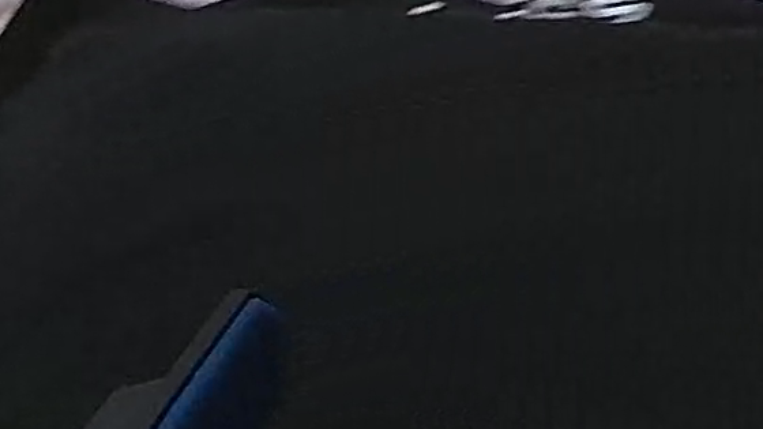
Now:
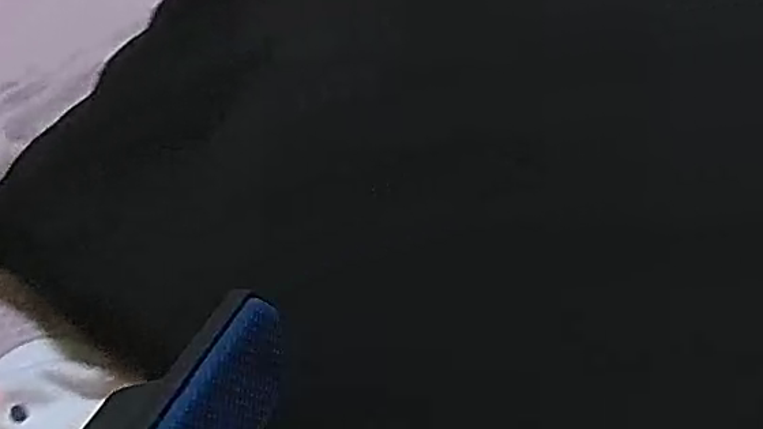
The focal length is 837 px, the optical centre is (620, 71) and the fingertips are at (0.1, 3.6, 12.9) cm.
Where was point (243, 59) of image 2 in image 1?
out of view
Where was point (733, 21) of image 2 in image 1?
[366, 77]
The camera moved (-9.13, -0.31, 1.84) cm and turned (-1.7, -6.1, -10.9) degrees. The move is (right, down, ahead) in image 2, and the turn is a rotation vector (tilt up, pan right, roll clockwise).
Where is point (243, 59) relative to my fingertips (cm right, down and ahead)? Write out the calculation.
Match in image 1: out of view, so can't triangulate
Estimated depth ~ 23.9 cm
Right of the camera ~ -11.6 cm
Down from the camera ~ -0.4 cm
From the fingertips = (right, down, depth) - fingertips = (-11.6, -0.4, 23.9) - (0.1, 3.6, 12.9) = (-11.7, -4.0, 11.0) cm
Would closing now pinch that exact spot? no
